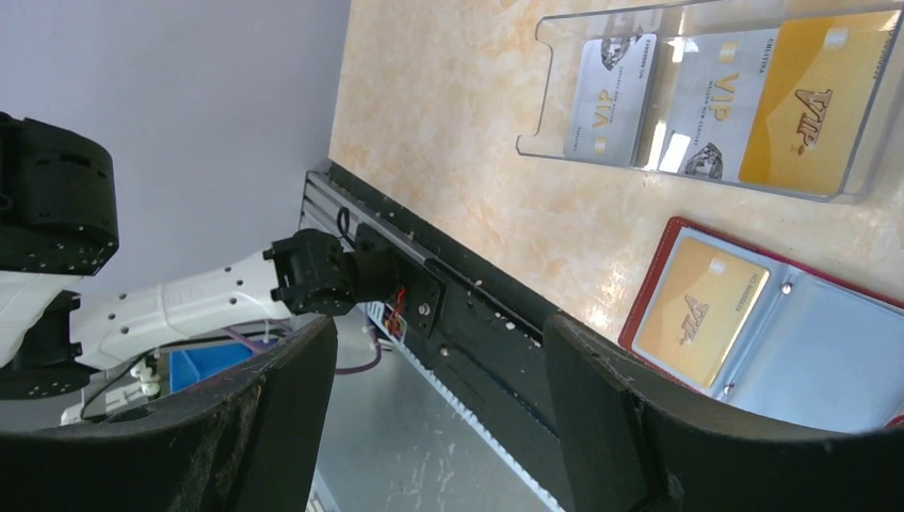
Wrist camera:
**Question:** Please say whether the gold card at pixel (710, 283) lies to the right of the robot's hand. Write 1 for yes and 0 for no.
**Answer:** 1

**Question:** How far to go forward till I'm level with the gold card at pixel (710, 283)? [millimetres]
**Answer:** 94 mm or so.

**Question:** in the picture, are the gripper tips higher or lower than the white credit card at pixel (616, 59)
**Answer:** The gripper tips are lower in the picture.

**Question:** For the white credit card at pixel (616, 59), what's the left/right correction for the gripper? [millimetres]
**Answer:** 121 mm right, approximately.

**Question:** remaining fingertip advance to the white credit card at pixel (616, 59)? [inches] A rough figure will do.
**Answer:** Roughly 9 in ahead of the tips.

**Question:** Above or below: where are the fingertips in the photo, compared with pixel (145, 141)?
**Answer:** The fingertips appear below pixel (145, 141) in the photo.

